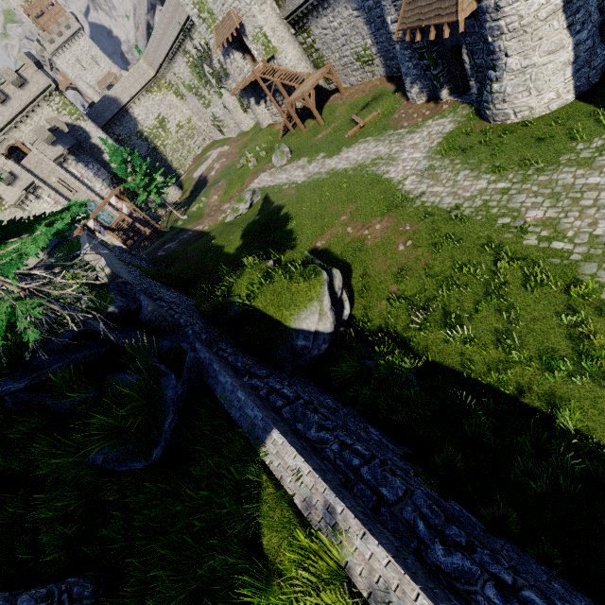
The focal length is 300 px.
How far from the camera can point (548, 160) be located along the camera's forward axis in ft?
37.1

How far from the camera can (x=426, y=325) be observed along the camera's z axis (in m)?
10.4

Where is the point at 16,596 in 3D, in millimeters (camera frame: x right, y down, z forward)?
(-4324, 4438, 4574)

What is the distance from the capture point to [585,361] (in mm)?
7312

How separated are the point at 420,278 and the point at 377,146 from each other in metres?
12.6

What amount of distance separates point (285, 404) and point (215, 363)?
7.01ft

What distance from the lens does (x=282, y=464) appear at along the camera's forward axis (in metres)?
4.91

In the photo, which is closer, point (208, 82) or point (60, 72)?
point (208, 82)

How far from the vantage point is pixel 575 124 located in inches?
454

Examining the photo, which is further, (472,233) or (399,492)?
(472,233)

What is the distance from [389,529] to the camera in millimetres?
4359

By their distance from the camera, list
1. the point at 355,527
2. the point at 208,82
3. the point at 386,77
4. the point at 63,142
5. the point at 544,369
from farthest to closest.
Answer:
the point at 208,82
the point at 63,142
the point at 386,77
the point at 544,369
the point at 355,527

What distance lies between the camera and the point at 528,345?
822 centimetres

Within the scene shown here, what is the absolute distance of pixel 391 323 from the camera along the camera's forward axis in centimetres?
1129

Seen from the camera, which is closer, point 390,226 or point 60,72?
point 390,226

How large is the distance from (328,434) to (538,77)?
51.6ft

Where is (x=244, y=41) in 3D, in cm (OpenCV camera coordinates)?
(-630, -2833, 3278)

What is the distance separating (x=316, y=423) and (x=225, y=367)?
9.60 ft

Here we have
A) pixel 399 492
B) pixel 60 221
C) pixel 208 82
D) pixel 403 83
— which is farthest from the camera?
pixel 208 82

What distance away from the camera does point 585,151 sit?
10.6 meters

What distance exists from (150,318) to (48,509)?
194 inches

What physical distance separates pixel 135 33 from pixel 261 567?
110254mm

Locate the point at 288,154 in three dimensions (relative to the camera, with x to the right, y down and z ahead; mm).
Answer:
(-1325, -14297, 29234)
